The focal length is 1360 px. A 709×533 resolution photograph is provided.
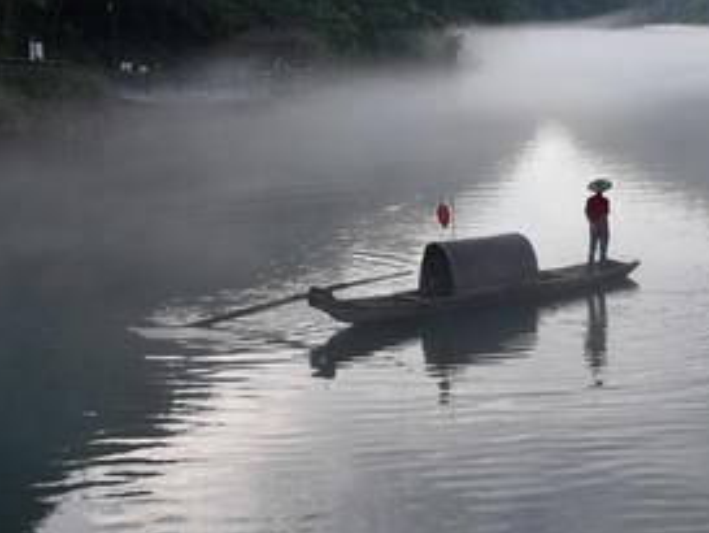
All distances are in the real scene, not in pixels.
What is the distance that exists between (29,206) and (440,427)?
88.8ft

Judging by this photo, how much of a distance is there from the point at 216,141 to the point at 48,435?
4691 cm

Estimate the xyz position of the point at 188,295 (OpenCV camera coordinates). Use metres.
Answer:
(-3.49, 0.60, 29.53)

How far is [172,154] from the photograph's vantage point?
60.0 metres

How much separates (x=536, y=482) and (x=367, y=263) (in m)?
17.1

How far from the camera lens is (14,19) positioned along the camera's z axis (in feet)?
257

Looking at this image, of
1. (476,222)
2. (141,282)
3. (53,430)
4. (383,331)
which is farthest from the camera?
(476,222)

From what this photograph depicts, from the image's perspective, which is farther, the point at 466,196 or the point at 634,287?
the point at 466,196

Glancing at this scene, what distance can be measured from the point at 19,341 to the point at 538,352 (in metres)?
9.56

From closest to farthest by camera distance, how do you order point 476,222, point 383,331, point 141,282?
point 383,331
point 141,282
point 476,222

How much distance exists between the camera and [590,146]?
213 ft

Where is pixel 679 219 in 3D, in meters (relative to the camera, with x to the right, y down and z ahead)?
(9.53, -1.37, 39.38)

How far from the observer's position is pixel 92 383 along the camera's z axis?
22.6 metres

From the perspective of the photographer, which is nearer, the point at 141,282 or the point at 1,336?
the point at 1,336

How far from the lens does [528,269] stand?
27400 mm

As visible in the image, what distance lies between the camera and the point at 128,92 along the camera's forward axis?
262ft

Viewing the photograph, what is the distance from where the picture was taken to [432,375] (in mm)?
22554

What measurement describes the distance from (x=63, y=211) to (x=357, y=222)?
9.11 metres

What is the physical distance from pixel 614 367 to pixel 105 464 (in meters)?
8.61

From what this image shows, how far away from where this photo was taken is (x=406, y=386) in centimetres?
2196

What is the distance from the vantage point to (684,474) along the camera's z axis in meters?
16.9

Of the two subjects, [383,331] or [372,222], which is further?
[372,222]

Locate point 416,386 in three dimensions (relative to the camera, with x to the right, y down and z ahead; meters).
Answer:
(1.01, 1.92, 21.94)
